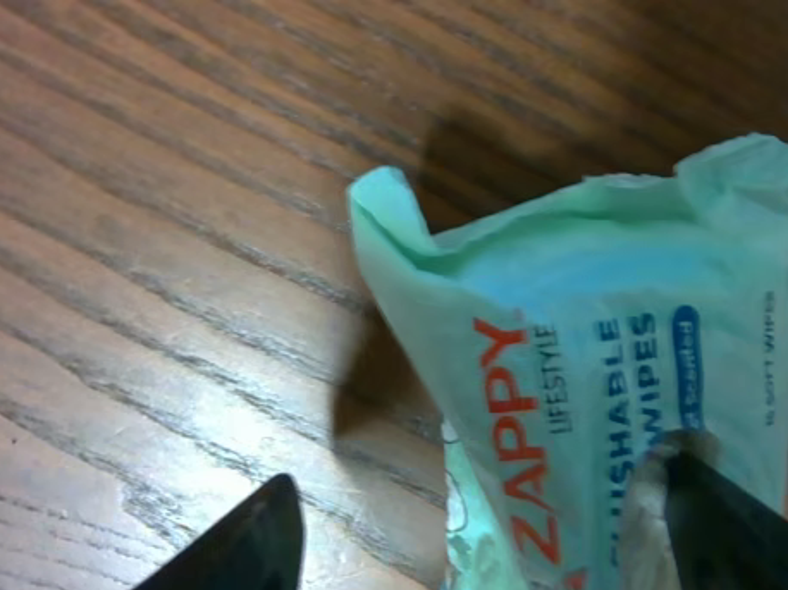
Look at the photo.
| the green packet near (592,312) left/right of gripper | Right |
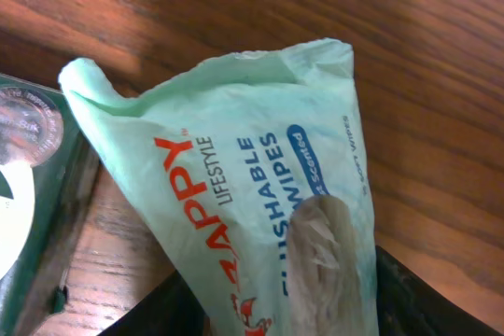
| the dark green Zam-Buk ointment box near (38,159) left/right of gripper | Left |
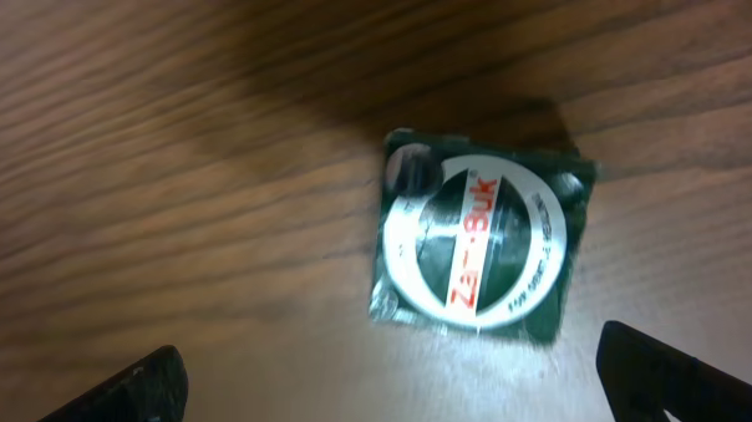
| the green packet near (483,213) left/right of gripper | Right |
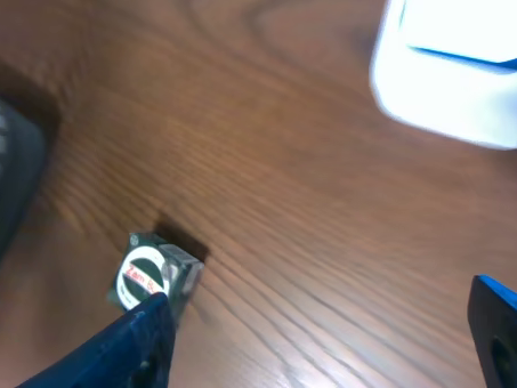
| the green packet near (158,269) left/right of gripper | Left |
